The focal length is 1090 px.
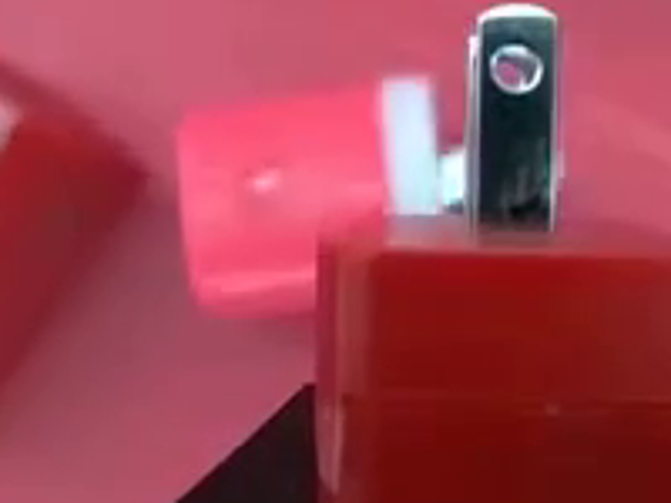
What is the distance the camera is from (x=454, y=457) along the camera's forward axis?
6.8 cm

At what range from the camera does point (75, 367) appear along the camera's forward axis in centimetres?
17.5

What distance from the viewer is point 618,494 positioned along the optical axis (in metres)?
0.068

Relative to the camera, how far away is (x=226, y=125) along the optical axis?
0.464 feet

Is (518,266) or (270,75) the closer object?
(518,266)

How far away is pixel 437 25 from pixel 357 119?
3.7cm

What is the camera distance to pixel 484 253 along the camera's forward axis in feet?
0.222

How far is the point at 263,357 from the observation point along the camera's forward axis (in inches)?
6.77

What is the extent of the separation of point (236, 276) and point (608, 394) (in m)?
0.081

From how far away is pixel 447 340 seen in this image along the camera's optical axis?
68 millimetres

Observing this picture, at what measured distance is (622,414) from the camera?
0.068m

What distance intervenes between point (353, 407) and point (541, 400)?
0.039ft

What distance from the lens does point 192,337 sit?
0.173 meters

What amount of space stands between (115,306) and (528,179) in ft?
0.327

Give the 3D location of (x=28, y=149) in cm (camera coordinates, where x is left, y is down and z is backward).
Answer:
(3.8, -1.3, -13.6)

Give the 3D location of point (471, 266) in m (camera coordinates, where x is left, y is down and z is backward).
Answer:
(-0.009, 0.001, -0.067)

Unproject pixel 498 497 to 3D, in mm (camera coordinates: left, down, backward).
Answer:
(-10, 16, -68)
